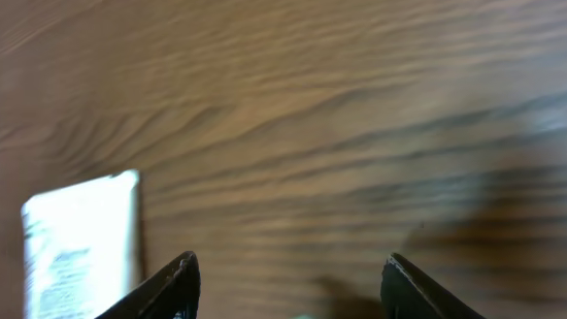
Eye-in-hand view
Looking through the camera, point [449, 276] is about 12 cm away.
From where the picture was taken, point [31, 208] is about 21 cm away.
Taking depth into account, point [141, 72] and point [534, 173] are 22 cm apart.
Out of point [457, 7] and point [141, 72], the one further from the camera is point [141, 72].
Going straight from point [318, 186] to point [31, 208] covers 18 cm.
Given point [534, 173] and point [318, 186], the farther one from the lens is point [318, 186].
